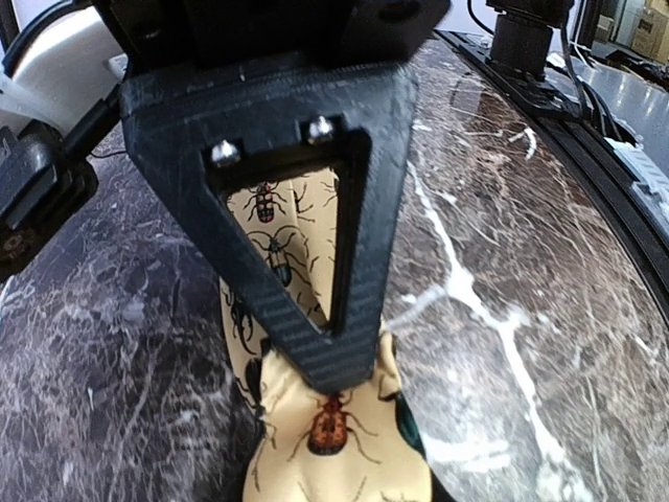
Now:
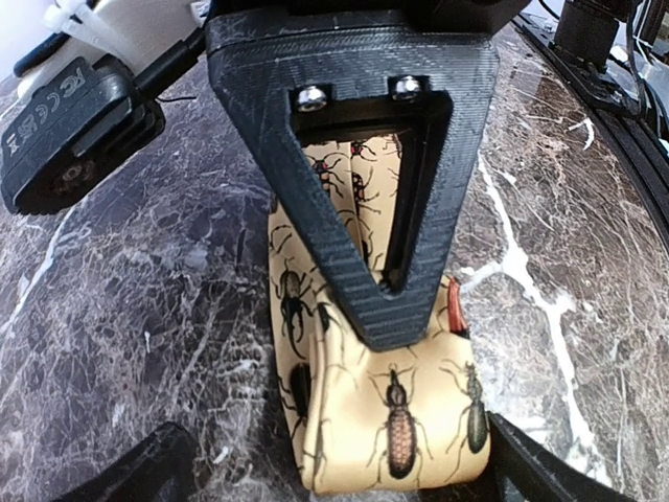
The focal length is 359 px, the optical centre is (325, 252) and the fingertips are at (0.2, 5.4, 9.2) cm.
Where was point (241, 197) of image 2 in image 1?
[176, 246]
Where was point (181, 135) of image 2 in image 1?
[119, 187]
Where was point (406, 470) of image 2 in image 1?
out of view
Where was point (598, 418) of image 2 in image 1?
[567, 432]
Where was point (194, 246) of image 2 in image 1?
[132, 299]
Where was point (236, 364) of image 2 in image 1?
[177, 416]
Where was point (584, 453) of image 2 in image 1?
[557, 469]
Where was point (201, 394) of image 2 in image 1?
[145, 449]
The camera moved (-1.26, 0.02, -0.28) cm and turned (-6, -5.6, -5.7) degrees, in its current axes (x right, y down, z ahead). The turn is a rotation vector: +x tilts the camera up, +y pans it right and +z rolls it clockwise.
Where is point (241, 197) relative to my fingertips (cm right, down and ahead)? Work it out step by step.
Match in image 1: (176, 246)
Lens distortion: too large to triangulate
Estimated depth: about 16.1 cm
Right of the camera = (x - centre x) * depth / focal length = (241 - 325) * 16.1 / 359 = -3.8 cm
Down from the camera = (y - centre y) * depth / focal length = (197 - 252) * 16.1 / 359 = -2.5 cm
Offset = (right, down, depth) - fingertips = (-3.8, -2.5, 16.1) - (0.2, 5.4, 9.2) = (-4.0, -7.9, 6.9) cm
Between the fingers? no
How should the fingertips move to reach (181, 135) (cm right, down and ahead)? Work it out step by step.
Match in image 1: (119, 187)
Lens distortion: too large to triangulate
Estimated depth: about 19.5 cm
Right of the camera: about -8.6 cm
Down from the camera: about -7.0 cm
Offset = (right, down, depth) - fingertips = (-8.6, -7.0, 19.5) - (0.2, 5.4, 9.2) = (-8.8, -12.4, 10.3) cm
Between the fingers? no
